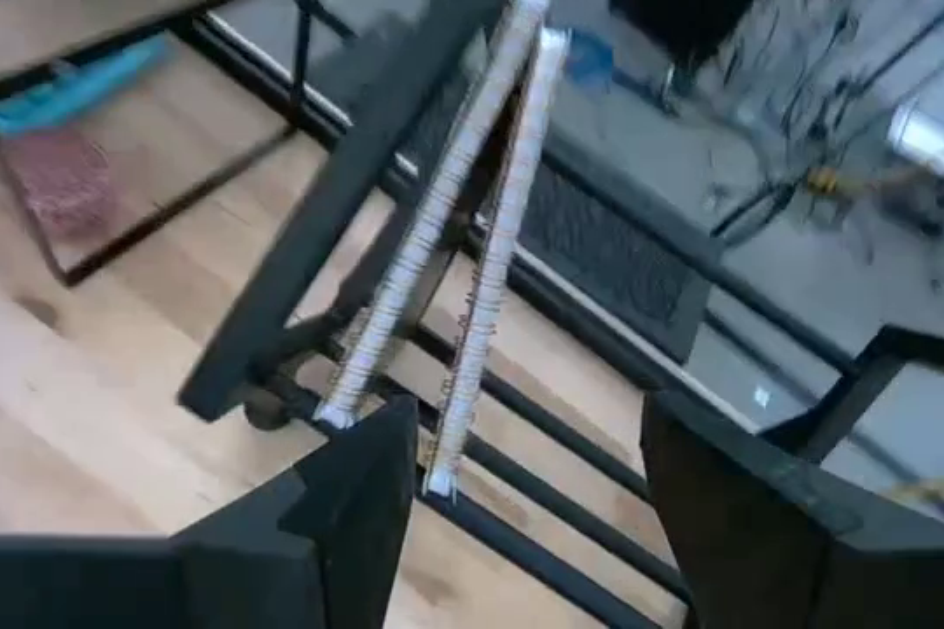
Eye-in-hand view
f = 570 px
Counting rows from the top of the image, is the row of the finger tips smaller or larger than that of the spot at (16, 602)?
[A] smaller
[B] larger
[A]
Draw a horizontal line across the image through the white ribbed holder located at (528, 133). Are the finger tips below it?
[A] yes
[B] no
[A]
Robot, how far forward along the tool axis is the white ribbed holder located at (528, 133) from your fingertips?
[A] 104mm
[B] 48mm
[A]
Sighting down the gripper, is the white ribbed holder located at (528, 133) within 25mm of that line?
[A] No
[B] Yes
[A]
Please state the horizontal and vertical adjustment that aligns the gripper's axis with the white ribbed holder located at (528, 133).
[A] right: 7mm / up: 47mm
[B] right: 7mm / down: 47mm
[A]
